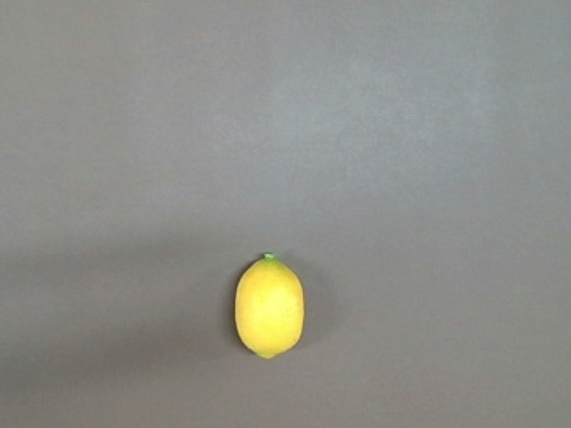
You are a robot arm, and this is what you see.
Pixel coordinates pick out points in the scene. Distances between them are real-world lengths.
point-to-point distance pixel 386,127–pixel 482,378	25.7 cm
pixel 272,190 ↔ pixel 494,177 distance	20.4 cm
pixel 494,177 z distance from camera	58.2 cm
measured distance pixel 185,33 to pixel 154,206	15.8 cm
